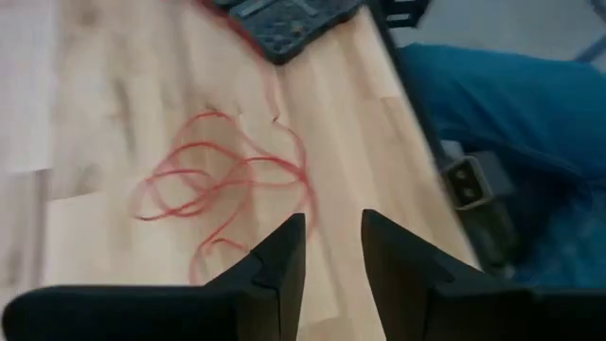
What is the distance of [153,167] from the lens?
0.283 meters

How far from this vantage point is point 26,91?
294 millimetres

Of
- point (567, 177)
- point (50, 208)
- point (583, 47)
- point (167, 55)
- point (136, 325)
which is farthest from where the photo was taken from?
point (583, 47)

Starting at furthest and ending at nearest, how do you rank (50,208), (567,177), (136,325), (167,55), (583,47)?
(583,47) > (567,177) > (167,55) > (50,208) > (136,325)

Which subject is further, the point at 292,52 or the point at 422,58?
the point at 422,58

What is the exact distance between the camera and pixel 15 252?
24.1 cm

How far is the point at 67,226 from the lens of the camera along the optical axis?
253 millimetres

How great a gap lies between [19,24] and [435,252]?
451mm

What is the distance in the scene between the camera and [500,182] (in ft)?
0.868

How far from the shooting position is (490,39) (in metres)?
1.540

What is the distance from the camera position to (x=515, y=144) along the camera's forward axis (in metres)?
0.483

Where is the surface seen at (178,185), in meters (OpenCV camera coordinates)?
(-0.116, 0.011, 0.280)

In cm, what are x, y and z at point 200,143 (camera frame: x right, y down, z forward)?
(-10.3, -2.9, 29.9)

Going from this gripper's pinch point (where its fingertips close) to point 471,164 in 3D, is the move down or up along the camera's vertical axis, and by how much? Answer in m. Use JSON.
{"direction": "up", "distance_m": 0.027}

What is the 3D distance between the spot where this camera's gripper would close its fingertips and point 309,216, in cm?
17.8

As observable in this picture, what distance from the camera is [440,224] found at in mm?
301

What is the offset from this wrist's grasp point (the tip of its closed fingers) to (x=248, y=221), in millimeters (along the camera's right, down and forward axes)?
(-61, 24, 167)

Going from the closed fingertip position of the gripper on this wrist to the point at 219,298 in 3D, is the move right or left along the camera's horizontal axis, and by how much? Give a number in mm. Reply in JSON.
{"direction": "left", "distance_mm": 20}

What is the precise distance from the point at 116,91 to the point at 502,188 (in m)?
0.376

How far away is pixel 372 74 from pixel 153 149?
254mm

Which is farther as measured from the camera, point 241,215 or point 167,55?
point 167,55

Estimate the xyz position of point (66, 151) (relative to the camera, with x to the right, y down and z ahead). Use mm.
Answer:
(-218, -21, 277)

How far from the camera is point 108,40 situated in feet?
1.083

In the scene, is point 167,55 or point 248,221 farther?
point 167,55

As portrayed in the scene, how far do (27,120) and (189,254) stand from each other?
0.660 ft

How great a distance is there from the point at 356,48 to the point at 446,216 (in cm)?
22.2

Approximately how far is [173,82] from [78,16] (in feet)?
0.457
